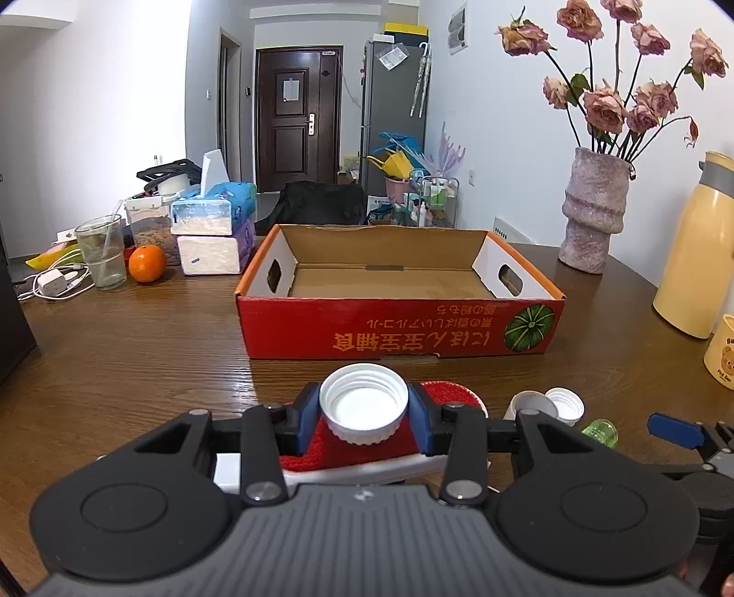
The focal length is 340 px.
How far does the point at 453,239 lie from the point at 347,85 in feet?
14.43

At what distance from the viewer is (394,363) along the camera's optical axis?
0.34 metres

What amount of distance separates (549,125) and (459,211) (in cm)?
101.5

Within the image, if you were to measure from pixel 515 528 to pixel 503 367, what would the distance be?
0.31 m

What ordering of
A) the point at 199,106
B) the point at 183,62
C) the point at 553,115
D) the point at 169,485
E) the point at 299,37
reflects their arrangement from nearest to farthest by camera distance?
the point at 169,485, the point at 553,115, the point at 183,62, the point at 199,106, the point at 299,37

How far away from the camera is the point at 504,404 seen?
284mm

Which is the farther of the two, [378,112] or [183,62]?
[378,112]

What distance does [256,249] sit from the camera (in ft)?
1.93

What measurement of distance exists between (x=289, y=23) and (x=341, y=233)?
15.373 ft

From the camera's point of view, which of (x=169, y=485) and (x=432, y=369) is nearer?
(x=169, y=485)

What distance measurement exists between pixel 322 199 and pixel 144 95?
192.5 cm

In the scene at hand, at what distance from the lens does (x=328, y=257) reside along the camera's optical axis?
51.5cm

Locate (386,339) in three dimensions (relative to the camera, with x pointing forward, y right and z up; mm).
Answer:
(322, 20, -30)

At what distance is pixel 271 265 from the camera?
1.312 ft

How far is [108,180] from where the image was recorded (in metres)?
2.22

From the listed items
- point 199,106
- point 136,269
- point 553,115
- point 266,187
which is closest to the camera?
point 136,269

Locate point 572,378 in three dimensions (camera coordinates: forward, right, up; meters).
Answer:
(0.314, 0.222, -0.076)

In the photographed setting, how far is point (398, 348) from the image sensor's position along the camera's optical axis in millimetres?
329

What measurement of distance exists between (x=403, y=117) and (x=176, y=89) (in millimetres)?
1944

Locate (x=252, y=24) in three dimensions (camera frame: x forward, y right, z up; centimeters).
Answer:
(320.6, -149.6, 373.1)

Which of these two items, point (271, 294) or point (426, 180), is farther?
point (426, 180)

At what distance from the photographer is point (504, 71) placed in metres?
1.28

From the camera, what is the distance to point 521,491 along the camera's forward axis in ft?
0.18
